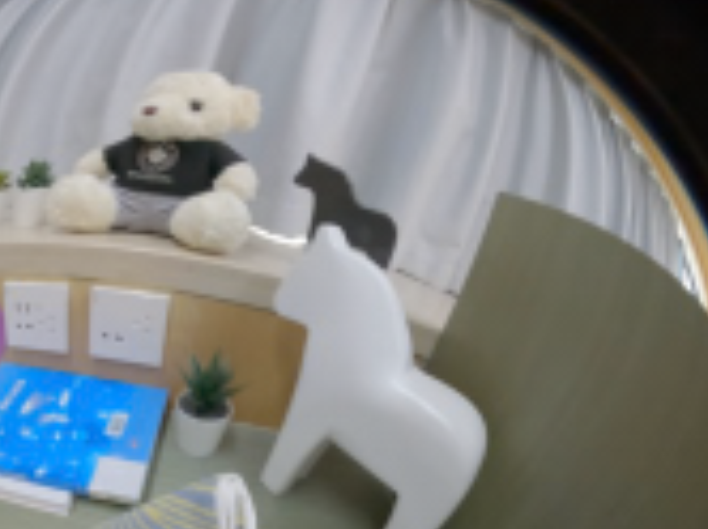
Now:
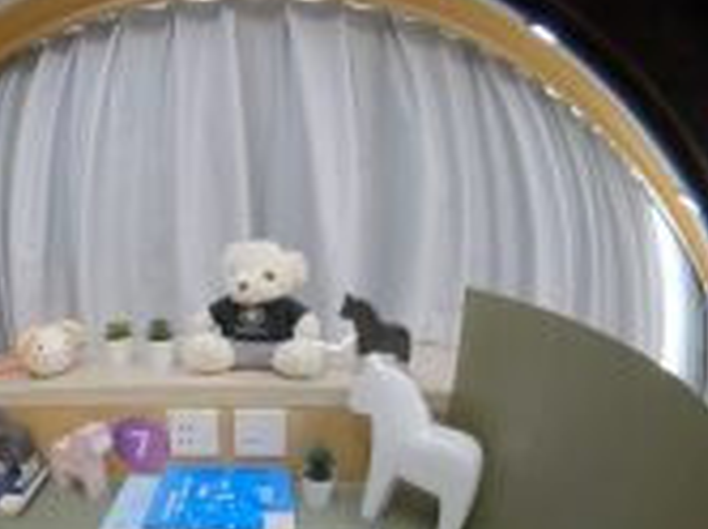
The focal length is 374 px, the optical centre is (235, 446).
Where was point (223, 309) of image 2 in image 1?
[123, 150]
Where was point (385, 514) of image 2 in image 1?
[302, 489]
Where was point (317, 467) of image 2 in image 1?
[202, 393]
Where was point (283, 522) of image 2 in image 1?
[125, 476]
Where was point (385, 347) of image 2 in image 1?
[356, 240]
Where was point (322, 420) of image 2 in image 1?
[227, 321]
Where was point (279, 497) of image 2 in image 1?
[134, 431]
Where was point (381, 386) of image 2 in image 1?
[337, 276]
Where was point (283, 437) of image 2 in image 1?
[161, 337]
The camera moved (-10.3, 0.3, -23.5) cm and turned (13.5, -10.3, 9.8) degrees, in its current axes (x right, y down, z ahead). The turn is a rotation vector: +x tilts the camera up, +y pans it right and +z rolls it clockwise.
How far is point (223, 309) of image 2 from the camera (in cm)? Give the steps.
In image 1: (123, 150)
Lens distortion: too large to triangulate
Depth by eye ≈ 66.4 cm
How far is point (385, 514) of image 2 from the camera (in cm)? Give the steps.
In image 1: (302, 489)
Lens distortion: too large to triangulate
Depth by eye ≈ 61.4 cm
